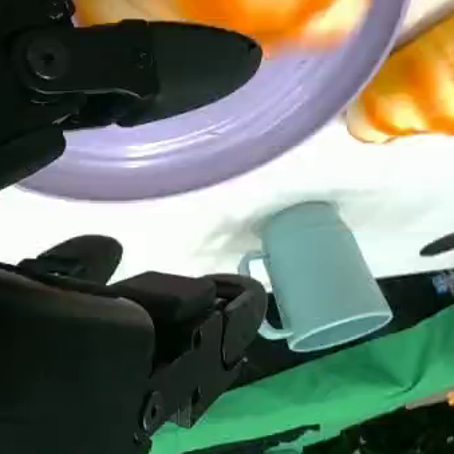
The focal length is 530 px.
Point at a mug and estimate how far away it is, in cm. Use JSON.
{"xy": [319, 276], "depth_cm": 38.1}
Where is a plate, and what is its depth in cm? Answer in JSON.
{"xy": [178, 154], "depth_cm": 29.0}
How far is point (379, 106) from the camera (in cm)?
26.9
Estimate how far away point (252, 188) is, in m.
0.365
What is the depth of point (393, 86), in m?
0.261
